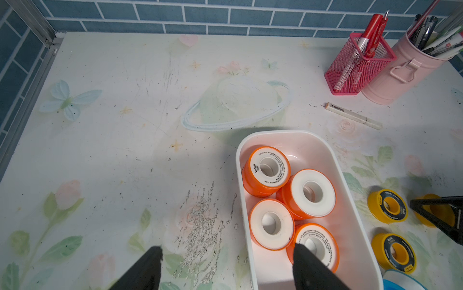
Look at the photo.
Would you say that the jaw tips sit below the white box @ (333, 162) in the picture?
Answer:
yes
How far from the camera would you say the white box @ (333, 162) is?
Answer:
around 26.4 centimeters
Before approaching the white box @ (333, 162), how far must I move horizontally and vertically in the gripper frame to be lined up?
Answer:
right by 17.5 centimeters and down by 4.1 centimeters
